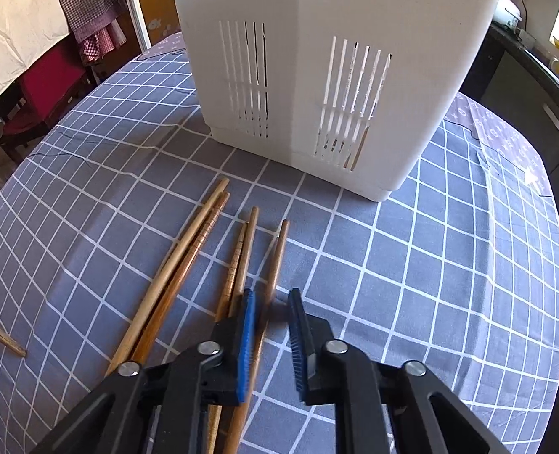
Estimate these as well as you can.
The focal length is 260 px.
1. The spot at (145,141) or the spot at (326,163): which one is nearer the camera? Use a full sentence.
Comparing the spot at (145,141) with the spot at (326,163), the nearer to the camera is the spot at (326,163).
2. How much distance separates the camera from the spot at (459,112)? Use a full sentence.
The spot at (459,112) appears at a camera distance of 8.8 inches.
3. Of the spot at (116,293) and the spot at (407,50), which one is farther from the camera? Use a full sentence.
Measured from the camera, the farther of the spot at (407,50) and the spot at (116,293) is the spot at (116,293).
4. What is the depth value of the spot at (256,197)? Use a full sentence.
In camera coordinates, the spot at (256,197) has a depth of 6.2 inches.
5. Can you tell how far the spot at (83,155) is from the camera? Use a full sentence.
Along the camera's viewing axis, the spot at (83,155) is 7.1 inches out.
6. In the actual world, the spot at (326,163) is how far from the spot at (145,141)? Use a full sentence.
Between the spot at (326,163) and the spot at (145,141), the distance is 5.7 inches.
